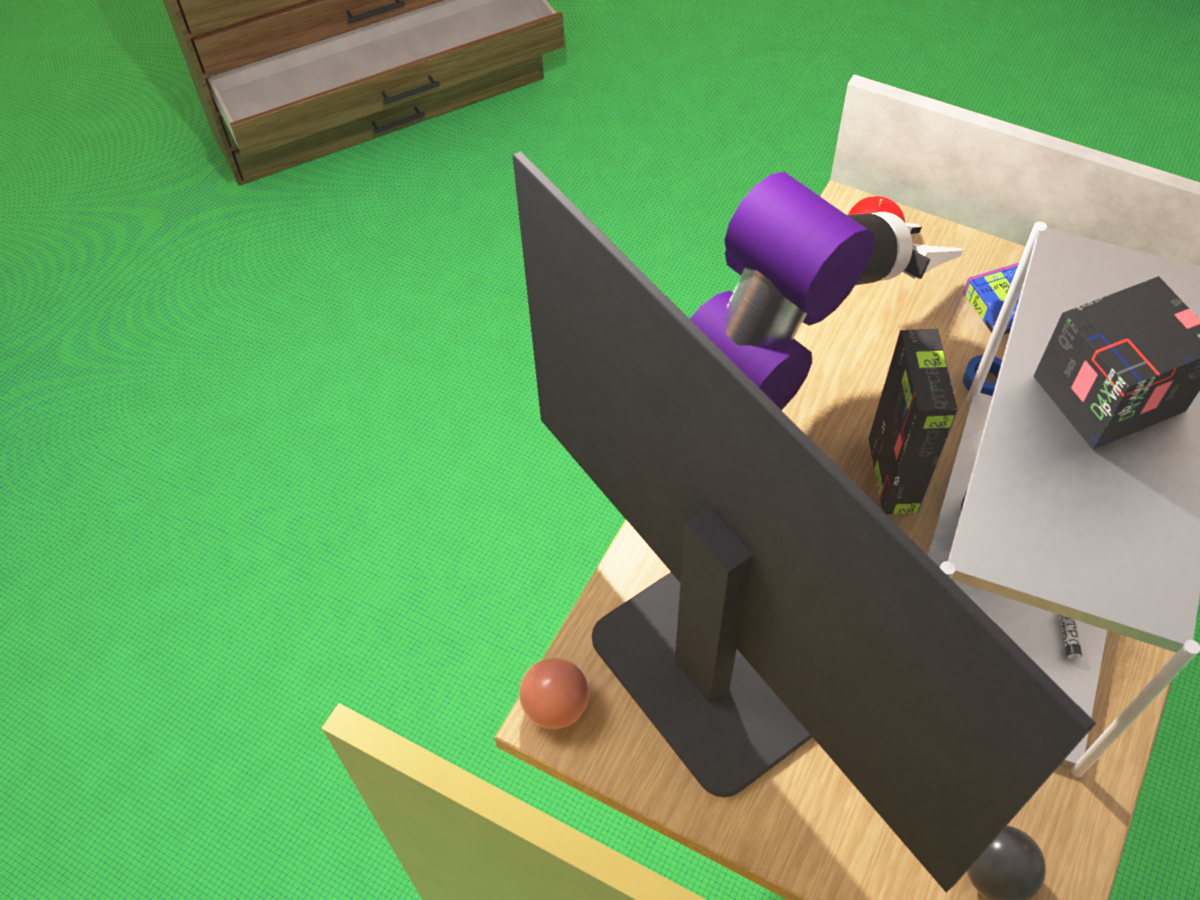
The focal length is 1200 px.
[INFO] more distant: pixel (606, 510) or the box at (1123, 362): pixel (606, 510)
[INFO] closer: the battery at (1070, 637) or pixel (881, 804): pixel (881, 804)
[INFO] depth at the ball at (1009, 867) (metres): 1.01
